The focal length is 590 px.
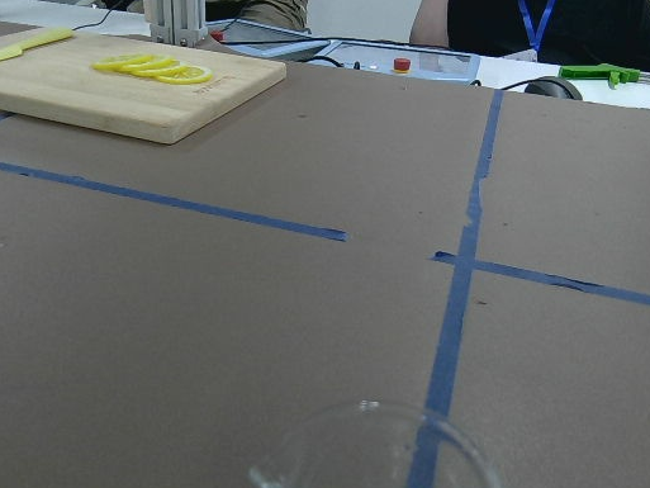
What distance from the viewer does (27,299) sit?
284 mm

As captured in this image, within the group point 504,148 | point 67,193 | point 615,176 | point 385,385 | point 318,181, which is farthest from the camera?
point 504,148

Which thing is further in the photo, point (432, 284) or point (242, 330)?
point (432, 284)

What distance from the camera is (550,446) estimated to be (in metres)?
0.228

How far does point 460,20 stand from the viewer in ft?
4.735

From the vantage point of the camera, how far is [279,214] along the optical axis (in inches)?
14.82

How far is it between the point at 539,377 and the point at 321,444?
105 mm

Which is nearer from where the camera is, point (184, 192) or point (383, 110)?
point (184, 192)

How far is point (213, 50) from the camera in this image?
70.7 cm

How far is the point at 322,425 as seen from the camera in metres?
0.229

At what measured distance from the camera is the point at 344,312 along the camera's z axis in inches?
11.51

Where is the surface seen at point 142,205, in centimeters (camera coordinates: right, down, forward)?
(-11.7, -2.4, 37.4)

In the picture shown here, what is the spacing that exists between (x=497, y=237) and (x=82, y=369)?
249mm

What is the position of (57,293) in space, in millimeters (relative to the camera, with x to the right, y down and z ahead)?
(-132, 24, 290)

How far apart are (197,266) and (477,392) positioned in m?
0.158

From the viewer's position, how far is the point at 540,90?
100.2 cm

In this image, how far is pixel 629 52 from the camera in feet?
4.442

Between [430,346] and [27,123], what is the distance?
0.392 m

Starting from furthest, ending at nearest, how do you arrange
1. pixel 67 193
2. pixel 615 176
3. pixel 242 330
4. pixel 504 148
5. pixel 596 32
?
1. pixel 596 32
2. pixel 504 148
3. pixel 615 176
4. pixel 67 193
5. pixel 242 330

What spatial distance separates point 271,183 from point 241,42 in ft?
2.528

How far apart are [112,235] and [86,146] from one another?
5.65 inches

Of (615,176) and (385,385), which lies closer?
(385,385)

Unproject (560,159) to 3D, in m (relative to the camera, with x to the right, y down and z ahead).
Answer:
(0.200, -0.072, 0.495)
